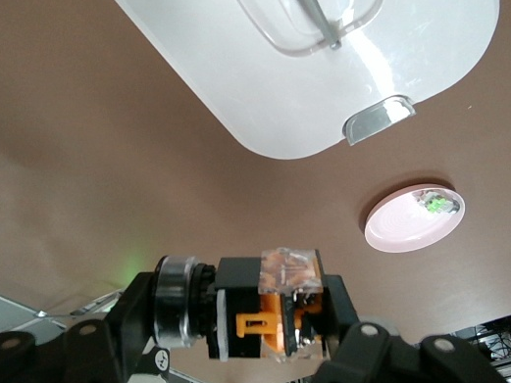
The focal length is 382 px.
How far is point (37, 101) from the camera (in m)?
0.46
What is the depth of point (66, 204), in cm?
58.7
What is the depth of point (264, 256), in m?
0.16
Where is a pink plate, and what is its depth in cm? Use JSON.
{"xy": [413, 220], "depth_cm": 70.0}
